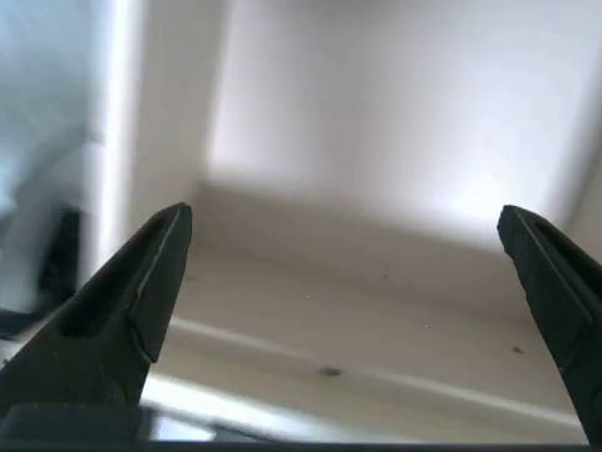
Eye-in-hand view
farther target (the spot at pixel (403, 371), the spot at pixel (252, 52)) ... The spot at pixel (252, 52)
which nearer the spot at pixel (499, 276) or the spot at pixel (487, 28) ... The spot at pixel (487, 28)
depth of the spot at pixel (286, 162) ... 320 millimeters
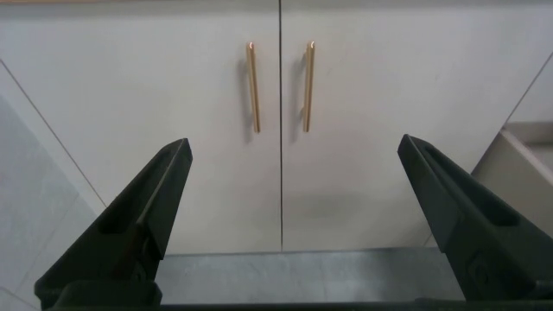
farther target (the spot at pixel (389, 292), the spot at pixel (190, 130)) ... The spot at pixel (389, 292)
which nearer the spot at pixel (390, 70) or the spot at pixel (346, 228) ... The spot at pixel (390, 70)
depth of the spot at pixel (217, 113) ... 413 millimeters
